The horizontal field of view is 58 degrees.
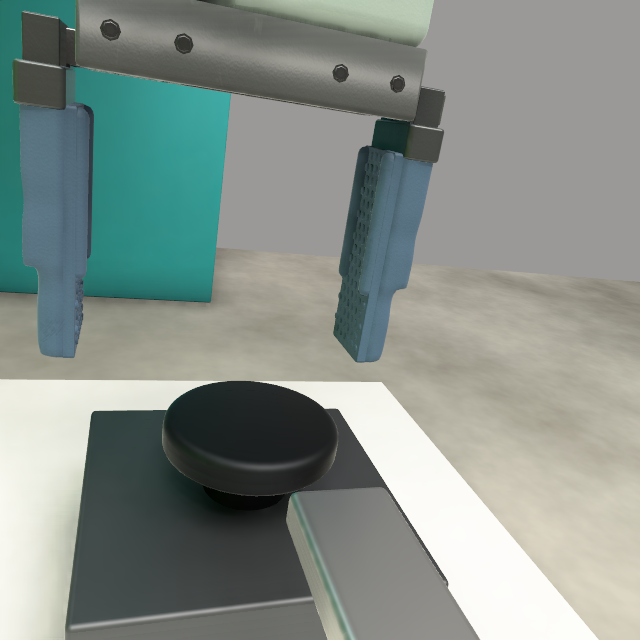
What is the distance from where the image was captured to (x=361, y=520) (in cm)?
12.3

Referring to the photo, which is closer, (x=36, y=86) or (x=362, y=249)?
(x=36, y=86)

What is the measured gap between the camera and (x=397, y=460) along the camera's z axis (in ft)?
1.164

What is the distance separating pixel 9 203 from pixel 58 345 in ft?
1.583

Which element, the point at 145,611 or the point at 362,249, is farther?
the point at 362,249

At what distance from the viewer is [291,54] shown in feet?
0.516

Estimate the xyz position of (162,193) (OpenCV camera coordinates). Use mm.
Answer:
(-169, -136, 620)

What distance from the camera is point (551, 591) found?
0.883 ft

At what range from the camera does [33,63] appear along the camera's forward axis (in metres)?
0.148

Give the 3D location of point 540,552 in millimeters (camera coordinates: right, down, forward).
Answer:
(133, 140, 348)

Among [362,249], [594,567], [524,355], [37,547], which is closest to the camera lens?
[362,249]

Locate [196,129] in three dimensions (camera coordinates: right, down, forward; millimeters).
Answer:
(-130, -200, 607)

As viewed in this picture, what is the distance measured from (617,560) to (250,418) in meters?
0.271

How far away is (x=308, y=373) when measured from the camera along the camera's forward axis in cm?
53.8

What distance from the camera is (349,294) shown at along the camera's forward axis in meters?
0.218

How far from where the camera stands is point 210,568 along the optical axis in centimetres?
18.4

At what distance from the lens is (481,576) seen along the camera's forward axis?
271 millimetres

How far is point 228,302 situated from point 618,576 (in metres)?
0.485

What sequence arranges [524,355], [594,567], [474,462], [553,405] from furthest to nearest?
[524,355] → [553,405] → [474,462] → [594,567]

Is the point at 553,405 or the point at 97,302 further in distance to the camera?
the point at 97,302

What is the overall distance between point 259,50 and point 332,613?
0.136 metres

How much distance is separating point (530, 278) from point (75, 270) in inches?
40.76

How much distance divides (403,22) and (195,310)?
0.519 meters
